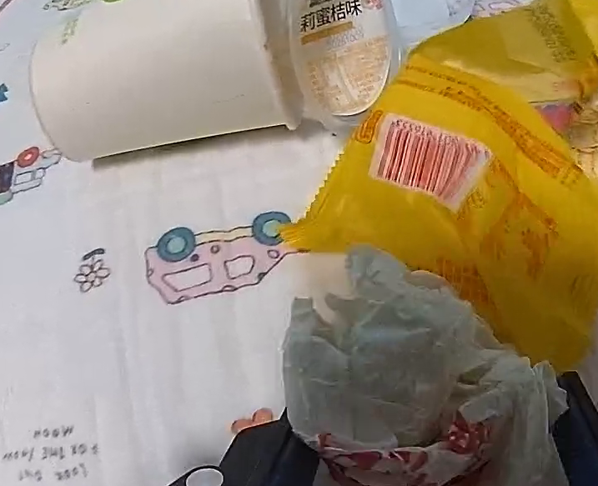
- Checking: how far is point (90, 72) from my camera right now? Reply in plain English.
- From where the picture was taken, point (90, 72) is about 0.146 metres away.
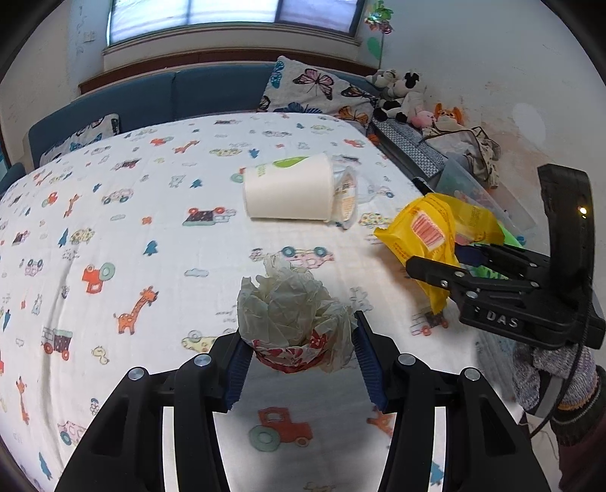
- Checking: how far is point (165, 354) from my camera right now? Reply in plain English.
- From where the picture was taken, point (165, 354) is about 0.144 metres away.
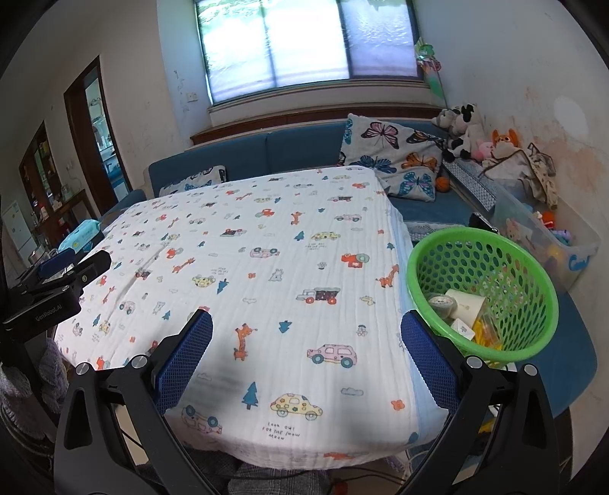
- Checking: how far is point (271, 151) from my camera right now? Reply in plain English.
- From where the picture was taken, point (271, 151) is about 1.375 metres away.
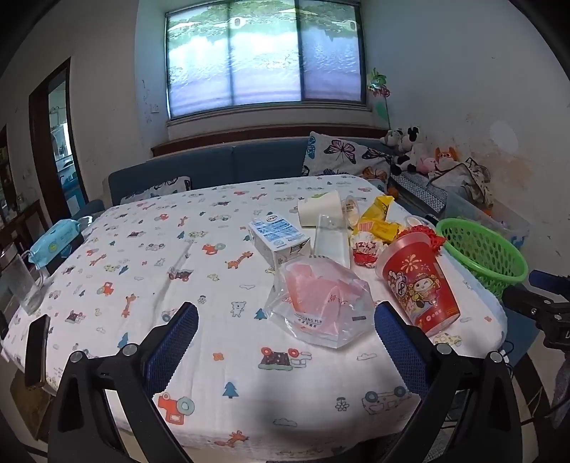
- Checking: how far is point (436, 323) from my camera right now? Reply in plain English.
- From where the picture was taken, point (436, 323) is about 0.176 metres away.
